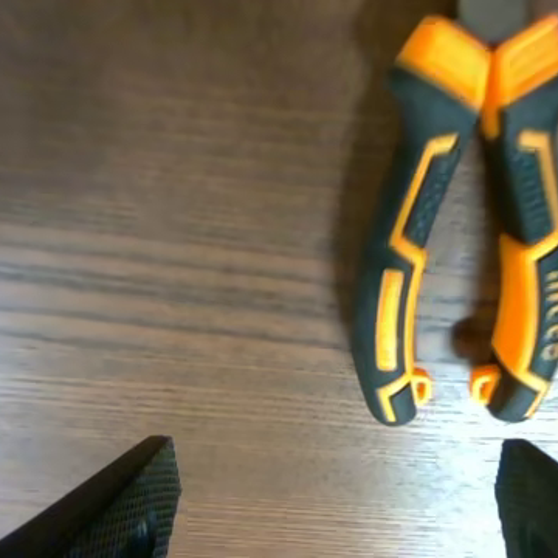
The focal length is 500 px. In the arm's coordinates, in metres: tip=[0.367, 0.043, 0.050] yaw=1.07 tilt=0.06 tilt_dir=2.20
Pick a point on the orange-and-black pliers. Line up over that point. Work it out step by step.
Orange-and-black pliers: pixel (524, 186)
Going straight down, the gripper lands at: (327, 320)
Error right in the picture ≈ 0.046 m
Error up in the picture ≈ 0.043 m
Picture right, in the arm's axes = (cos(yaw), sin(yaw)) = (cos(1.07), sin(1.07)) = (0.480, 0.877)
Picture up, in the arm's axes = (-sin(yaw), cos(yaw)) = (-0.877, 0.480)
Move = error right × picture right + error up × picture up = 0.046 × (0.480, 0.877) + 0.043 × (-0.877, 0.480) = (-0.016, 0.061) m
Target = tip + move = (0.367, 0.043) + (-0.016, 0.061) = (0.351, 0.104) m
Length of the move = √((-0.016)² + 0.061²) = 0.063 m
Lined up already (within 0.02 m)? 0.063 ≥ 0.02, so no
